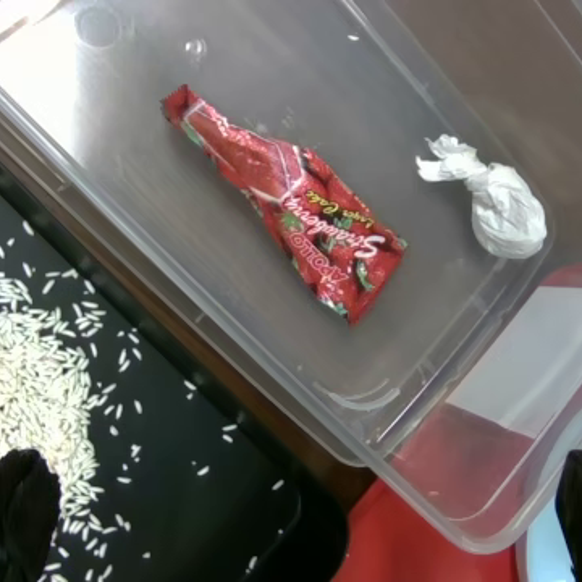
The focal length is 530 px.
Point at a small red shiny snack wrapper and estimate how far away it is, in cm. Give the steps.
Position in the image: (341, 244)
Opposite edges: (180, 89), (381, 290)
Size in pixels = √((381 - 180)² + (290 - 89)²) = 284 px
Physical size ≈ 13.5 cm
Depth = focal length · physical size / size in pixels = 530 · 13.5 / 284 = 25.2 cm
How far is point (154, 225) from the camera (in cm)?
24.5
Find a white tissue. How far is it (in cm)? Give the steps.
Position in the image: (510, 228)
Opposite edges: (437, 139), (538, 251)
Size in pixels = √((538 - 437)² + (251 - 139)²) = 151 px
Physical size ≈ 7.9 cm
Depth = focal length · physical size / size in pixels = 530 · 7.9 / 151 = 27.7 cm
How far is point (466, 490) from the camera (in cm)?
20.2
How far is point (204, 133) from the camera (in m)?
0.239
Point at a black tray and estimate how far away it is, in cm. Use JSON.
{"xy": [215, 519], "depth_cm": 24.8}
